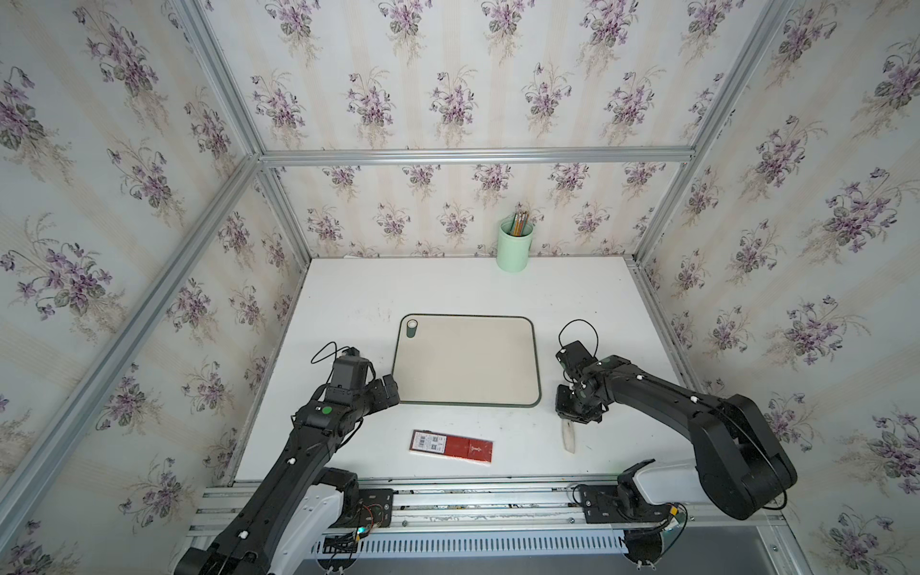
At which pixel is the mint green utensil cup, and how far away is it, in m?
(513, 251), 1.140 m
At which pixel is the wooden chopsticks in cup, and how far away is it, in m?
(520, 219), 1.106 m
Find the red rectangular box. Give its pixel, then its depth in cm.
(467, 448), 81.2 cm
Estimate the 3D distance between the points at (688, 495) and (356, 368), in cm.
57.7
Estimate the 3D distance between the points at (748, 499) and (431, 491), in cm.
58.2
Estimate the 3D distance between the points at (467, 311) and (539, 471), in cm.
47.7
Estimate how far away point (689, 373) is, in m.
1.009
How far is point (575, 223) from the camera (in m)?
1.185
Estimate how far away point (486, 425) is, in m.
0.862
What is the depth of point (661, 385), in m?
0.550
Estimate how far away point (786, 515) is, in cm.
73.8
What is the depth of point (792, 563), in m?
0.701
